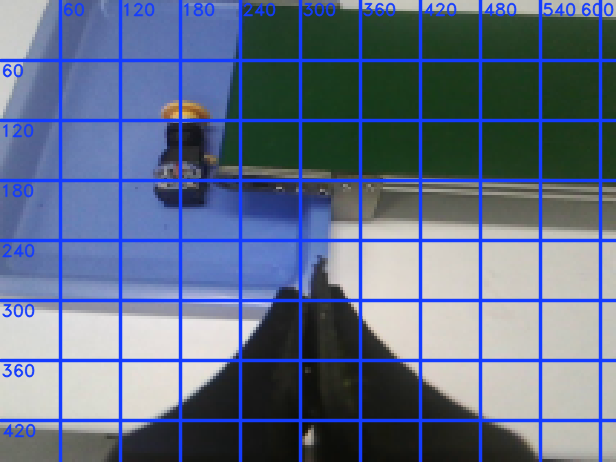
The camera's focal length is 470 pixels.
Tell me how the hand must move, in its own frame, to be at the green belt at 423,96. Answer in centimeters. 8.4 cm right, 3.1 cm up and 24.1 cm forward
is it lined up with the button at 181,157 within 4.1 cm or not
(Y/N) N
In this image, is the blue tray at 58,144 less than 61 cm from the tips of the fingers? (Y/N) Y
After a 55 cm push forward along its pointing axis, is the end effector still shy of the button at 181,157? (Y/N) N
